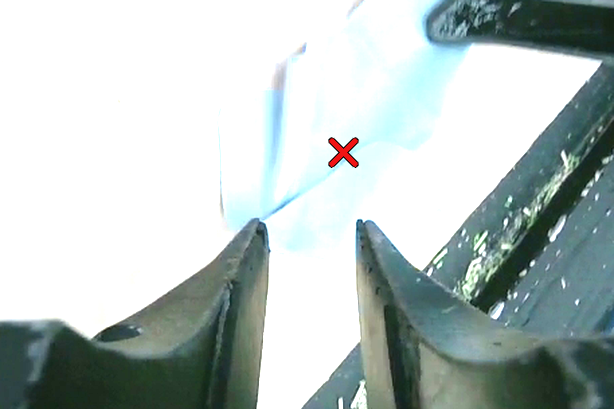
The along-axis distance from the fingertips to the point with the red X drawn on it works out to 6.0 centimetres.
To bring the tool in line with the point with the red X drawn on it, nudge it right.
